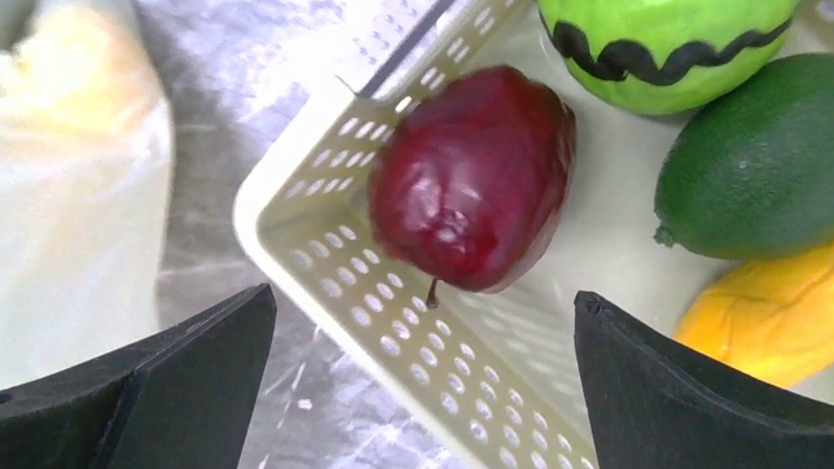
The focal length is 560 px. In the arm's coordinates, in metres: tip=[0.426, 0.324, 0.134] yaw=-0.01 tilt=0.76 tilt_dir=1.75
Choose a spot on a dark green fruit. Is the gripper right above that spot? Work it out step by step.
Dark green fruit: at (784, 163)
Spot straight below the gripper: (451, 264)
Error right in the image ~ 0.109 m
Error up in the image ~ 0.035 m
Image right, in the arm's axes = (cos(yaw), sin(yaw)) = (cos(-0.01), sin(-0.01)) = (1.000, -0.010)
Image up, in the arm's axes = (-sin(yaw), cos(yaw)) = (0.010, 1.000)
Move = error right * image right + error up * image up = 0.109 * (1.000, -0.010) + 0.035 * (0.010, 1.000) = (0.109, 0.034) m
Goal = tip + move = (0.426, 0.324) + (0.109, 0.034) = (0.535, 0.358) m
Distance to move = sqrt(0.109**2 + 0.034**2) = 0.114 m
Lined up (within 0.02 m)? 0.114 >= 0.02, so no
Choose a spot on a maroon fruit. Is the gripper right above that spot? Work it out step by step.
Maroon fruit: at (466, 185)
Spot straight below the gripper: (451, 264)
Error right in the image ~ 0.006 m
Error up in the image ~ 0.027 m
Image right, in the arm's axes = (cos(yaw), sin(yaw)) = (cos(-0.01), sin(-0.01)) = (1.000, -0.010)
Image up, in the arm's axes = (-sin(yaw), cos(yaw)) = (0.010, 1.000)
Move = error right * image right + error up * image up = 0.006 * (1.000, -0.010) + 0.027 * (0.010, 1.000) = (0.006, 0.027) m
Goal = tip + move = (0.426, 0.324) + (0.006, 0.027) = (0.432, 0.351) m
Distance to move = sqrt(0.006**2 + 0.027**2) = 0.028 m
Lined up (within 0.02 m)? 0.028 >= 0.02, so no
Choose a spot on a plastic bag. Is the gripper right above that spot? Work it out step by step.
Plastic bag: at (29, 122)
Spot straight below the gripper: (451, 264)
Error right in the image ~ -0.149 m
Error up in the image ~ 0.051 m
Image right, in the arm's axes = (cos(yaw), sin(yaw)) = (cos(-0.01), sin(-0.01)) = (1.000, -0.010)
Image up, in the arm's axes = (-sin(yaw), cos(yaw)) = (0.010, 1.000)
Move = error right * image right + error up * image up = -0.149 * (1.000, -0.010) + 0.051 * (0.010, 1.000) = (-0.148, 0.052) m
Goal = tip + move = (0.426, 0.324) + (-0.148, 0.052) = (0.278, 0.376) m
Distance to move = sqrt((-0.148)**2 + 0.052**2) = 0.157 m
Lined up (within 0.02 m)? 0.157 >= 0.02, so no
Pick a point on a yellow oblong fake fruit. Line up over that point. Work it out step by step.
Yellow oblong fake fruit: at (795, 310)
Spot straight below the gripper: (451, 264)
Error right in the image ~ 0.121 m
Error up in the image ~ -0.017 m
Image right, in the arm's axes = (cos(yaw), sin(yaw)) = (cos(-0.01), sin(-0.01)) = (1.000, -0.010)
Image up, in the arm's axes = (-sin(yaw), cos(yaw)) = (0.010, 1.000)
Move = error right * image right + error up * image up = 0.121 * (1.000, -0.010) + (-0.017) * (0.010, 1.000) = (0.121, -0.018) m
Goal = tip + move = (0.426, 0.324) + (0.121, -0.018) = (0.547, 0.306) m
Distance to move = sqrt(0.121**2 + (-0.018)**2) = 0.122 m
Already lined up (within 0.02 m)? 0.122 >= 0.02, so no
